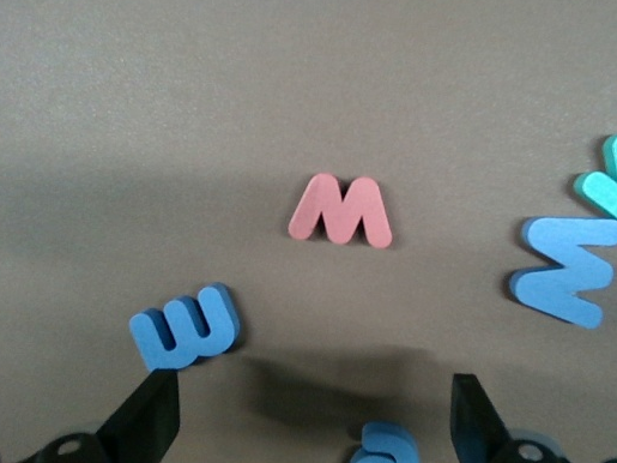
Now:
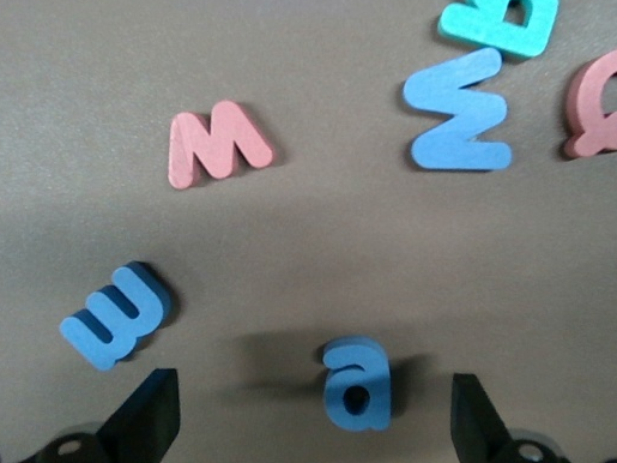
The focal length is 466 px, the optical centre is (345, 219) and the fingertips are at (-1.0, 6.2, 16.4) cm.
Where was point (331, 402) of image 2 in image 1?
out of view
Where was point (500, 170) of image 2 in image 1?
[584, 327]
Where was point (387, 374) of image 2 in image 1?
out of view
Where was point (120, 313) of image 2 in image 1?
[192, 328]
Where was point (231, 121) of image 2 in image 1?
[366, 198]
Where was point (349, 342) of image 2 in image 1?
[391, 431]
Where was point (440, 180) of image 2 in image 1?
[526, 315]
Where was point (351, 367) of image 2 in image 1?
[385, 455]
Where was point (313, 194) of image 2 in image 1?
[409, 285]
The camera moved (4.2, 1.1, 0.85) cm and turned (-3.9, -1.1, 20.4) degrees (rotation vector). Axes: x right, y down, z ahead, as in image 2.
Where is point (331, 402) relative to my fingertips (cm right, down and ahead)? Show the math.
Match in image 1: out of view, so can't triangulate
Depth by eye ≈ 16.4 cm
Right of the camera = (x − centre x) × depth / focal length = (331 − 345) × 16.4 / 466 = -0.5 cm
Down from the camera = (y − centre y) × depth / focal length = (402 − 219) × 16.4 / 466 = 6.4 cm
From the fingertips = (right, down, depth) − fingertips = (-0.5, 6.4, 16.4) − (-1.0, 6.2, 16.4) = (0.5, 0.2, 0.0) cm
Between the fingers? yes
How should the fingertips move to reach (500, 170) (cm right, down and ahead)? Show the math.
Match in image 1: (584, 327)
Lens distortion: small
Corrected for the turn = (584, 327) rotated by (3.9, 1.1, -20.4) degrees = (611, 204)
Disparity in x = 611 − 500 = 111 px
Pixels from centre = 611 − 345 = 266 px
Depth = (focal length × move right − pixels from centre × move ahead) / disparity = (466 × 4.2 − 266 × 0.85) / 111 = (1957.2 − 226.1) / 111 = 1731.1 / 111 = 15.6 cm
Right of the camera = (x − centre x) × depth / focal length = (500 − 345) × 15.6 / 466 = 5.2 cm
Down from the camera = (y − centre y) × depth / focal length = (170 − 219) × 15.6 / 466 = -1.6 cm
From the fingertips = (right, down, depth) − fingertips = (5.2, -1.6, 15.6) − (-1.0, 6.2, 16.4) = (6.2, -7.8, -0.8) cm
Between the fingers? no
